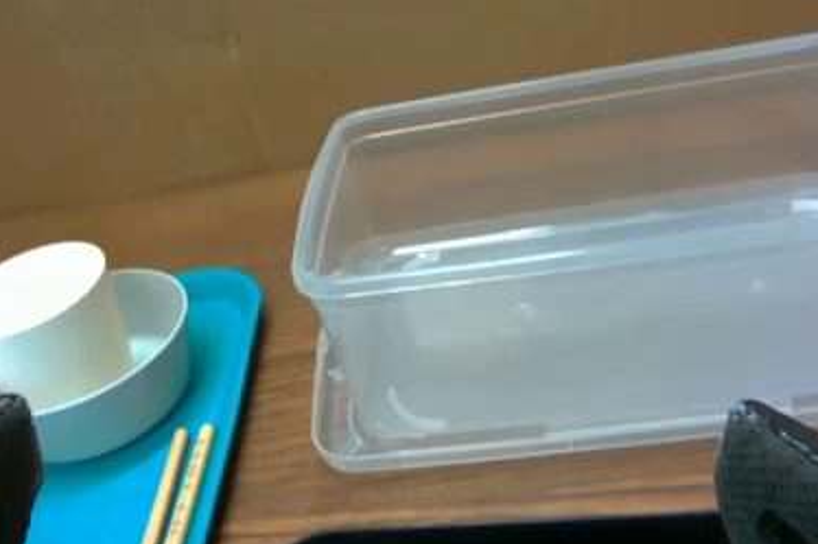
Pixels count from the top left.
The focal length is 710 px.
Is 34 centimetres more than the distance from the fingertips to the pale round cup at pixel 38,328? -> Yes.
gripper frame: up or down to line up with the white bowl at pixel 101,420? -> Down.
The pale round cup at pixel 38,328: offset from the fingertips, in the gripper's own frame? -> Left by 15.2 centimetres / down by 12.3 centimetres / forward by 18.8 centimetres.
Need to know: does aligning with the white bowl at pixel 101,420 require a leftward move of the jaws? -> Yes.
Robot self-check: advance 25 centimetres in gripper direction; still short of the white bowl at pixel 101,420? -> No.
